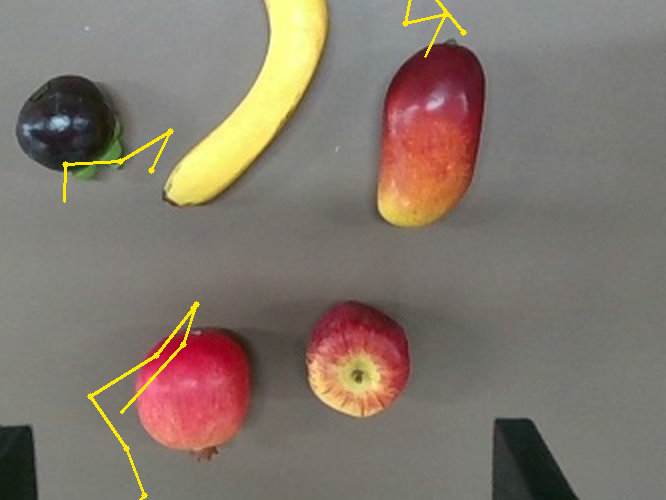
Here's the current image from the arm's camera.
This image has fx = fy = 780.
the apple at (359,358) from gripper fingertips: 34cm
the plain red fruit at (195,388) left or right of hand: Left
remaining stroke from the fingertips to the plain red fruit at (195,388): 32cm
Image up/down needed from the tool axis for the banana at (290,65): Up
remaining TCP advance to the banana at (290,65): 34cm
